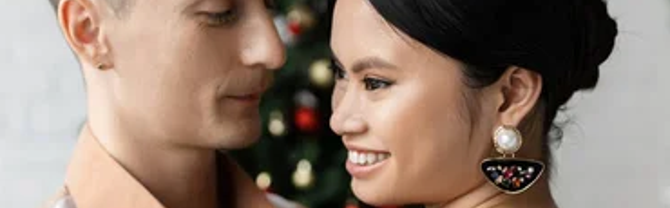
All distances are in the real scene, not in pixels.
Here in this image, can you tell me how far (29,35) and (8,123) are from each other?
0.87 feet

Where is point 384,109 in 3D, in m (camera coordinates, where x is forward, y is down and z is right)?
(1.51, 0.01, 0.06)

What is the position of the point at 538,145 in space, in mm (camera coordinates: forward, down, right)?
(1560, 49, 241)

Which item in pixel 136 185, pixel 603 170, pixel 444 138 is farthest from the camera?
pixel 603 170

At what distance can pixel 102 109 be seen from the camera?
186cm

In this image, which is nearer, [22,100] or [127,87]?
[127,87]

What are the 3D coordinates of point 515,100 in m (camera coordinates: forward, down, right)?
(1.51, 0.00, 0.21)

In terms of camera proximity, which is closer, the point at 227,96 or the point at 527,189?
the point at 527,189

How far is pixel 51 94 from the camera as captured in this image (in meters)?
3.72

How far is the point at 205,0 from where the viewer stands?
5.86 ft

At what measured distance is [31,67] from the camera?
12.2 ft

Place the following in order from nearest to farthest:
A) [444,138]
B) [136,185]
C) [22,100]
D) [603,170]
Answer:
[444,138], [136,185], [22,100], [603,170]

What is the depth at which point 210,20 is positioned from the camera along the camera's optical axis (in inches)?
70.8

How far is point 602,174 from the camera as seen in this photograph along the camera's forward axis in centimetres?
442

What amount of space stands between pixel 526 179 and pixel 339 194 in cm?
122

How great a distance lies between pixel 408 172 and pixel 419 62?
0.14m

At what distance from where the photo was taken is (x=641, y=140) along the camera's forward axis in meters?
4.46

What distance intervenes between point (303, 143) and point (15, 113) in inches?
51.5

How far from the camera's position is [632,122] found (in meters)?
4.44

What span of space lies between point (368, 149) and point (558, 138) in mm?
284

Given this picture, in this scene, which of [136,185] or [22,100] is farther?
[22,100]

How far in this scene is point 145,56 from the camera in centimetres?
181

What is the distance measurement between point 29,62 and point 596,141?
190 centimetres
